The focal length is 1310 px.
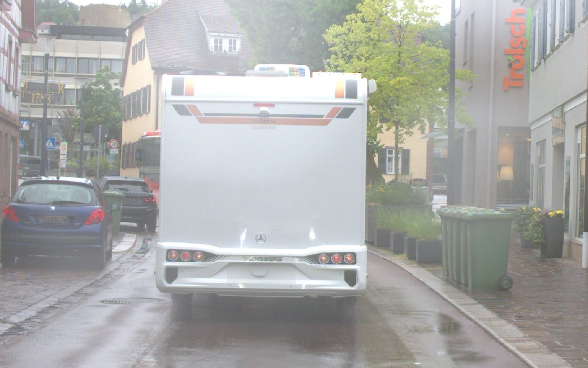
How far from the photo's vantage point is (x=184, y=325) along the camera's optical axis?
530 inches

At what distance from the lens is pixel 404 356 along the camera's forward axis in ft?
37.6

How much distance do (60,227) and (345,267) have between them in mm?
8600

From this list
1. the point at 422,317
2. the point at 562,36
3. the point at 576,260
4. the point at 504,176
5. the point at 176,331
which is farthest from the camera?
the point at 504,176

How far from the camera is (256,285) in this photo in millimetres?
13523

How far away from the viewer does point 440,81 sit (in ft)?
101

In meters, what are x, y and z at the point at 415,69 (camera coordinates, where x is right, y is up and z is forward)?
(2.91, 2.71, 31.34)

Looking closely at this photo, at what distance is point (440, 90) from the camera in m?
30.7

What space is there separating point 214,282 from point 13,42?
2481 centimetres

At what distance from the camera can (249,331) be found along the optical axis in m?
13.5

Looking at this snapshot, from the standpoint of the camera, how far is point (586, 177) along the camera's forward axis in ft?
81.5

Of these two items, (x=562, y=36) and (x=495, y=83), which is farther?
(x=495, y=83)

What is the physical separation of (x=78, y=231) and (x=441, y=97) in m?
12.0

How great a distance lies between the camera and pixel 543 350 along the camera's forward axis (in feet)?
37.8

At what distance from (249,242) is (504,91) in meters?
25.6

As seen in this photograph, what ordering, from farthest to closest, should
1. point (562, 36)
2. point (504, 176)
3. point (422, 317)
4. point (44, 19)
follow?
point (44, 19) → point (504, 176) → point (562, 36) → point (422, 317)

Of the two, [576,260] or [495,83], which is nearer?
[576,260]

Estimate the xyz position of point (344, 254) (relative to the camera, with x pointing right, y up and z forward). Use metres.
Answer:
(0.52, -0.72, 13.53)

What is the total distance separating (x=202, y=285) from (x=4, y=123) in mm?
22949

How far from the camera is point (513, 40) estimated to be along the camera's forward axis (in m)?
38.2

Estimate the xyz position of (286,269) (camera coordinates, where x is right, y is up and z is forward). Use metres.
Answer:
(-0.08, -0.88, 13.58)

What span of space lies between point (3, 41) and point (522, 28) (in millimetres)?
14794

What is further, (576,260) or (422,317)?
(576,260)
